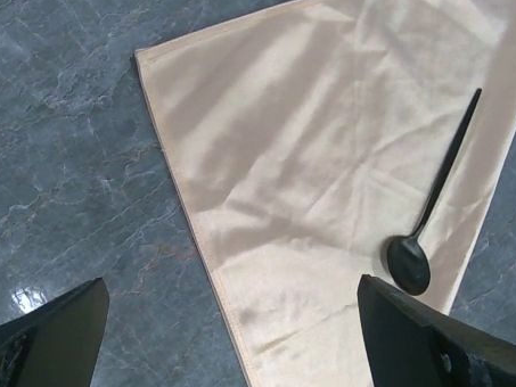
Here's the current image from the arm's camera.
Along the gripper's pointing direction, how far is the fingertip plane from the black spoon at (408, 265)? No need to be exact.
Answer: Roughly 14 centimetres ahead of the tips.
